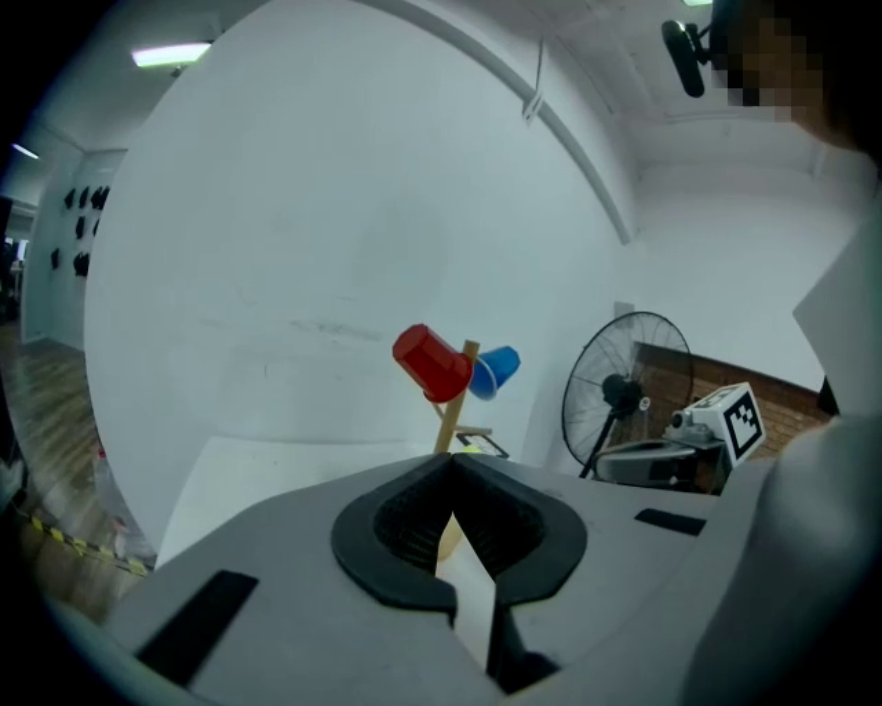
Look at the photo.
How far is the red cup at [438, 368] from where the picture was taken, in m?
I'd say 0.216 m.

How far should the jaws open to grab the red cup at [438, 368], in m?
It measures about 0.051 m.

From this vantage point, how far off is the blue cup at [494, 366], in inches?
That's 11.3 in.

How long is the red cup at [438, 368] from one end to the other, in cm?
Estimated 9.0 cm.

